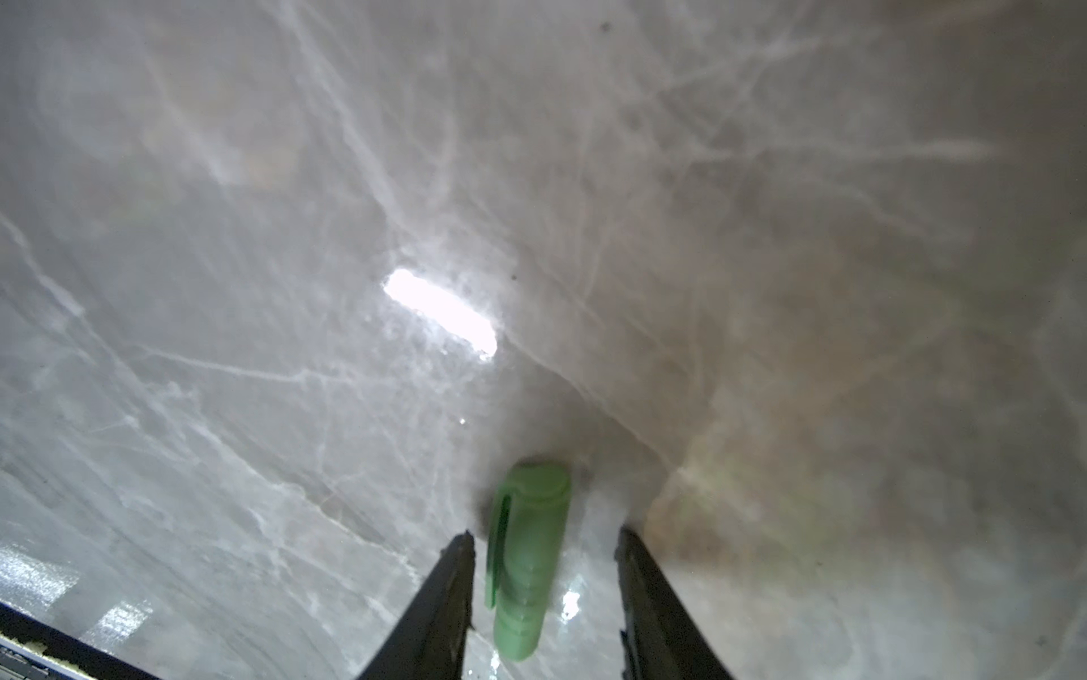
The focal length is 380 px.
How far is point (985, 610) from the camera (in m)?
0.087
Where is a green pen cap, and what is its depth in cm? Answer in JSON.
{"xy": [530, 508], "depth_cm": 8.3}
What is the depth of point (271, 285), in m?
0.078
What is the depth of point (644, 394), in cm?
7.6
